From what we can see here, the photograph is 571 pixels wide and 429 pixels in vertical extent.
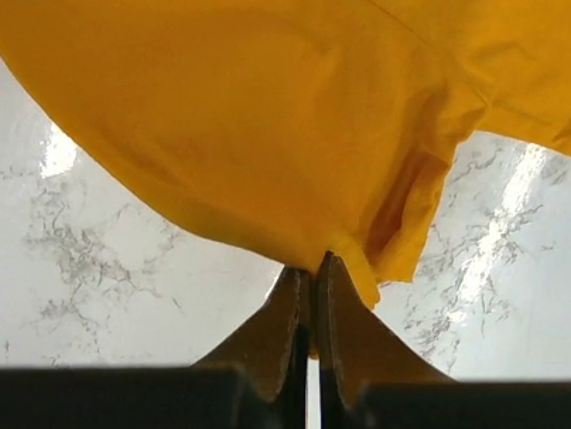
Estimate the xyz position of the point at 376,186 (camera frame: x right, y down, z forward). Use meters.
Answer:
(0.036, -0.011, 0.218)

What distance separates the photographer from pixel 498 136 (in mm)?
226

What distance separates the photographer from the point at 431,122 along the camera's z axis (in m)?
0.21

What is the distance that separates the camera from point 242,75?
19.7 centimetres

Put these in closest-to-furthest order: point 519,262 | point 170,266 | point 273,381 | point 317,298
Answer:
point 273,381
point 317,298
point 170,266
point 519,262

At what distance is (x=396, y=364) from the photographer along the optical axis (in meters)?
0.08

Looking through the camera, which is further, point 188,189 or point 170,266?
point 170,266

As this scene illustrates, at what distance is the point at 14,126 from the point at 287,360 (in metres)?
0.16

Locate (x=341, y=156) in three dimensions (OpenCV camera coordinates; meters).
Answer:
(0.022, -0.022, 0.213)

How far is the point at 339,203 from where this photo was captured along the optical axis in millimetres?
219

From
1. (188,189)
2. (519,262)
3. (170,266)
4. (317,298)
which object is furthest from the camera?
(519,262)

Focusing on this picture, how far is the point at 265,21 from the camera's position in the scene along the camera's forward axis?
19.2 centimetres

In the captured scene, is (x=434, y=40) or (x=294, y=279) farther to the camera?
(x=434, y=40)

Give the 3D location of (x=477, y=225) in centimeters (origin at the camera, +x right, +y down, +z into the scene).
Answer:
(8.5, 0.5, 24.1)

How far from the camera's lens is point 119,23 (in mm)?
186

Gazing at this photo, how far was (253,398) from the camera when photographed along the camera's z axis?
0.04 meters

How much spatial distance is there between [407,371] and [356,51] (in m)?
0.15

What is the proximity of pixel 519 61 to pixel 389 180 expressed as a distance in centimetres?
6.9

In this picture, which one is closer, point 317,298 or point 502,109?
point 317,298

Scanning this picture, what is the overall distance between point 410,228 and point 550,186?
2.91 inches

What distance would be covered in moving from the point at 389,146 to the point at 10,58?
137 mm

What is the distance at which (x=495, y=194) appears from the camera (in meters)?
0.24

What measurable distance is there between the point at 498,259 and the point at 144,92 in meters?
0.17
